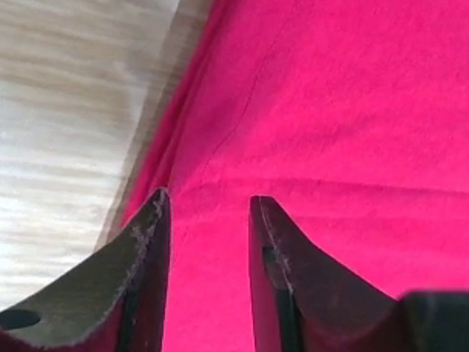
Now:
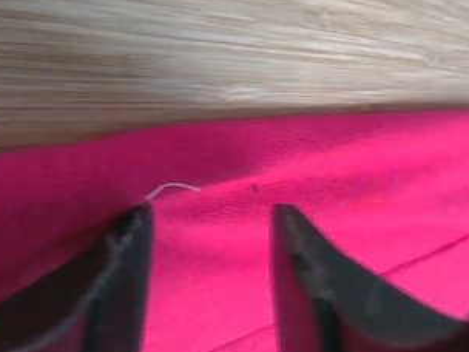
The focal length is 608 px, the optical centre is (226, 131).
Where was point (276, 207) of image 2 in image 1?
moved
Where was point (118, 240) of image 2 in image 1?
on the gripper
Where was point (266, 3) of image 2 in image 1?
out of view
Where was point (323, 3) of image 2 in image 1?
out of view
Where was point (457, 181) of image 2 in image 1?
out of view
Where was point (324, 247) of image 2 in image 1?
on the gripper
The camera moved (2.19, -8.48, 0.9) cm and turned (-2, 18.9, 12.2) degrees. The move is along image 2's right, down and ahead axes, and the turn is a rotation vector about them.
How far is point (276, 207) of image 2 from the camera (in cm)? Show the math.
In image 1: it moved, so can't triangulate
Depth by eye: about 14.0 cm
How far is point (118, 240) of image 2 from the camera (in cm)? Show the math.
In image 1: it moves with the camera, so can't triangulate
Depth by eye: about 11.4 cm
